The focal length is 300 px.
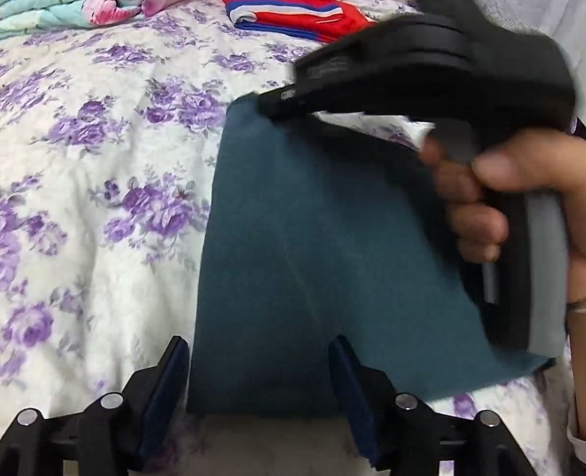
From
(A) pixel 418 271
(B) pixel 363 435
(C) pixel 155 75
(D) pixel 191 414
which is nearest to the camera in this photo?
(B) pixel 363 435

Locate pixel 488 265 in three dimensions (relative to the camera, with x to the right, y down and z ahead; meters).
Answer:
(0.089, 0.010, 0.115)

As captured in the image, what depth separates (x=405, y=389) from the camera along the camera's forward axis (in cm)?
11.2

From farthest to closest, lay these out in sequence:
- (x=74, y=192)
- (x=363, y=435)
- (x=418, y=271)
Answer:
(x=418, y=271), (x=74, y=192), (x=363, y=435)

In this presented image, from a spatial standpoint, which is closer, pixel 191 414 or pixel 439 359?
pixel 191 414

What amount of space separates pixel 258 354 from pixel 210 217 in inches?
2.50

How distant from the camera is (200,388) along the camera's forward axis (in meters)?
0.094

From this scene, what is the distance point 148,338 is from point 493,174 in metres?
0.147

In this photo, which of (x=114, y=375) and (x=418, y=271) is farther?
(x=418, y=271)

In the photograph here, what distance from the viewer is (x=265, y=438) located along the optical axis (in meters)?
0.092

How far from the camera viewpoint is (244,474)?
82mm

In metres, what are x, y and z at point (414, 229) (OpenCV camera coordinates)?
(0.068, -0.006, 0.159)

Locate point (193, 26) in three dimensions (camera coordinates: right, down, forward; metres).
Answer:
(-0.104, -0.252, 0.274)

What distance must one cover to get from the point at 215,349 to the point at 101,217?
3.15 inches

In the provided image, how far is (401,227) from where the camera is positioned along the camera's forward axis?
15.7 centimetres

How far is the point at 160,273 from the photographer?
11.7 cm

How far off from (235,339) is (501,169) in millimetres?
121

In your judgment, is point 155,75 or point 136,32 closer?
point 155,75

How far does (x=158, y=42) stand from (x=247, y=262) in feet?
0.779

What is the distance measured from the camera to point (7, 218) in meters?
0.088

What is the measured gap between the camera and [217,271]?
0.385 feet

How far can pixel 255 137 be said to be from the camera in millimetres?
161

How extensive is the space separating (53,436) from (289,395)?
0.082 m
